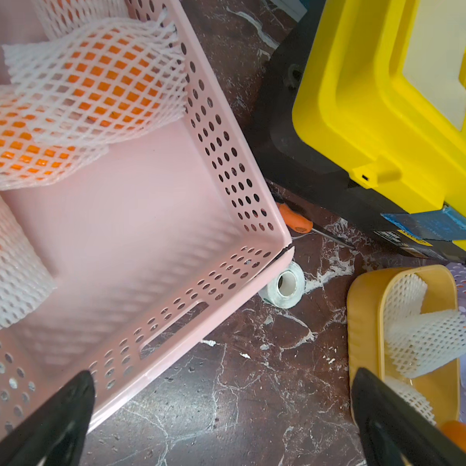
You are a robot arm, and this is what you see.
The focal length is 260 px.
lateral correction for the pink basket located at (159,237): Left.
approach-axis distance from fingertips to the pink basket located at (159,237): 18.1cm.
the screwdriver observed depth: 32.6cm.
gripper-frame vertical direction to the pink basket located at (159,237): Down.
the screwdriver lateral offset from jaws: Right: 9.9cm.
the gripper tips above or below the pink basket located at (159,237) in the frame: Below.
